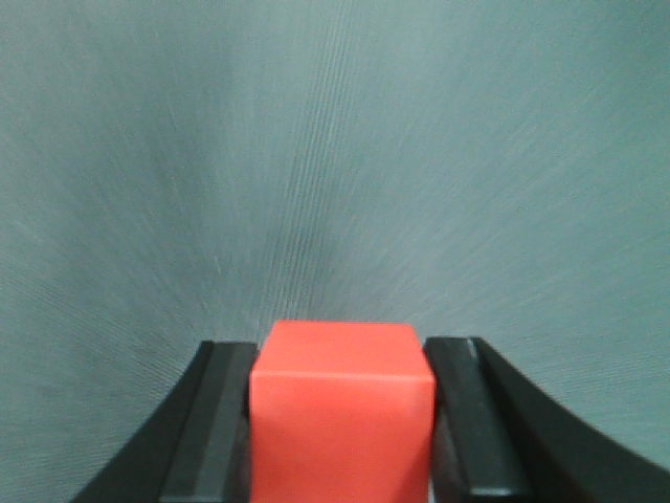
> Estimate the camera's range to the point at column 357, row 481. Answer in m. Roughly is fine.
0.10m
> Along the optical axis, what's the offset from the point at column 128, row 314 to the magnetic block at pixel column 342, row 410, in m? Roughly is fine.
-0.11m
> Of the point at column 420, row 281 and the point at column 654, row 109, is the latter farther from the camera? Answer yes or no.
yes
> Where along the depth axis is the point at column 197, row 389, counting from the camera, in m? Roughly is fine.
0.09m
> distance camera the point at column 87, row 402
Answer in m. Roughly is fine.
0.20m
